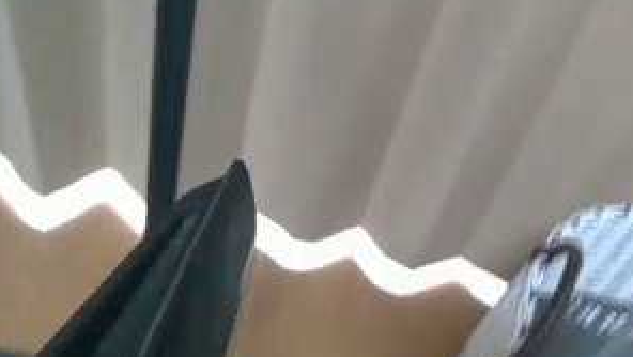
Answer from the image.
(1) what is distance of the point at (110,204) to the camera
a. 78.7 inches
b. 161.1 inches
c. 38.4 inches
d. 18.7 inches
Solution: c. 38.4 inches
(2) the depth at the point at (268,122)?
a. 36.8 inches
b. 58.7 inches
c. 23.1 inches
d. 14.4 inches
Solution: a. 36.8 inches
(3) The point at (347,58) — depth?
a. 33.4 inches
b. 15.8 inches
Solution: a. 33.4 inches
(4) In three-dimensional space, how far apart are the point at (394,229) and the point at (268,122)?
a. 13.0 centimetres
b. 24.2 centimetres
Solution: b. 24.2 centimetres
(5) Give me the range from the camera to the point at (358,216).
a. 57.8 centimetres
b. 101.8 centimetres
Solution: b. 101.8 centimetres
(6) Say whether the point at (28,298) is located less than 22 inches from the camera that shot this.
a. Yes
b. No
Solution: b. No
